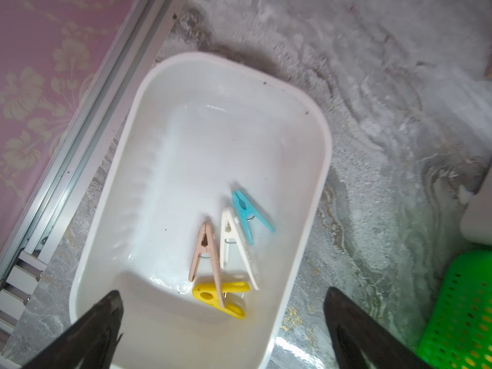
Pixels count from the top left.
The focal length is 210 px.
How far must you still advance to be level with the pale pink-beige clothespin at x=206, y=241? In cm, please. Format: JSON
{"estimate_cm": 10.8}
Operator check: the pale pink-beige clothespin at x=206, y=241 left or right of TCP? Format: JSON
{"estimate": "left"}
